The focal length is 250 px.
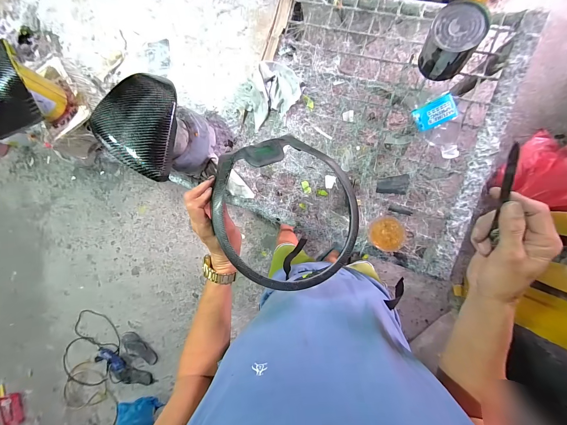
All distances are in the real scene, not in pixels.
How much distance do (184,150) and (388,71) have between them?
539mm

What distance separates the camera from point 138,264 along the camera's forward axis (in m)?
1.581

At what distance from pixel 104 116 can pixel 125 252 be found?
1.350m

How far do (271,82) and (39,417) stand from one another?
2559mm

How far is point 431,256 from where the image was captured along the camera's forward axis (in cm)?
58.3

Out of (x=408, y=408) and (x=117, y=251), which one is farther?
(x=117, y=251)

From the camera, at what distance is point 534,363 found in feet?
2.956

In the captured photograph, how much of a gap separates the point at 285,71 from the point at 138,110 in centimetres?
37.7

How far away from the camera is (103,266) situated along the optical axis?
1599 millimetres

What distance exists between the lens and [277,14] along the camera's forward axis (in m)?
0.674

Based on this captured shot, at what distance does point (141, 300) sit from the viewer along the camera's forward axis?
157.6 cm

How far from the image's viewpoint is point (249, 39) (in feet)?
2.250

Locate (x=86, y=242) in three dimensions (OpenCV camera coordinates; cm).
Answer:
(-127.0, 19.2, 162.3)

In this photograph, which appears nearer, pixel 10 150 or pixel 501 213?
pixel 501 213

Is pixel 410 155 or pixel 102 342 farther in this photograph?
pixel 102 342

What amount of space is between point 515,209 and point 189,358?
0.481 m

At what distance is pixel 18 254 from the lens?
169.6cm

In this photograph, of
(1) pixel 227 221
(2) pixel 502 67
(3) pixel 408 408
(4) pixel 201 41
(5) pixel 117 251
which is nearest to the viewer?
(3) pixel 408 408

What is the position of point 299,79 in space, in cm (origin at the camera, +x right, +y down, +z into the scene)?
(4.2, -34.7, 66.0)

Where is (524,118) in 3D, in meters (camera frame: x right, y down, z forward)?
(1.165, -0.457, 1.221)

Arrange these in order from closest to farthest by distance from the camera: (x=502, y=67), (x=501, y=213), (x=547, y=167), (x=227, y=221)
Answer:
1. (x=501, y=213)
2. (x=227, y=221)
3. (x=502, y=67)
4. (x=547, y=167)

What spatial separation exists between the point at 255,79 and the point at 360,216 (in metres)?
0.443

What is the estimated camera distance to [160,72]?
0.752m
